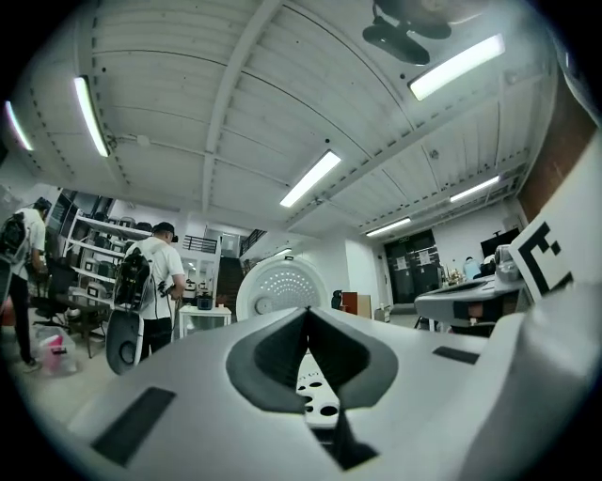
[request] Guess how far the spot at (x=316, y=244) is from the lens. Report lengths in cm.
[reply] 447.3 centimeters
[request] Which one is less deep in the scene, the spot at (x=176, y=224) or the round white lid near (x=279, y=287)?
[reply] the round white lid near (x=279, y=287)
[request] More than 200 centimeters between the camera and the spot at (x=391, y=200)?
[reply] yes
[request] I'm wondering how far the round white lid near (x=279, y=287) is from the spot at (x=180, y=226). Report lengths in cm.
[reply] 312.0 centimeters
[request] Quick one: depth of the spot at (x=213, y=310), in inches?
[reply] 76.5 inches
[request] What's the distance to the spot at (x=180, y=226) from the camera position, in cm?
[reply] 229.6 centimeters
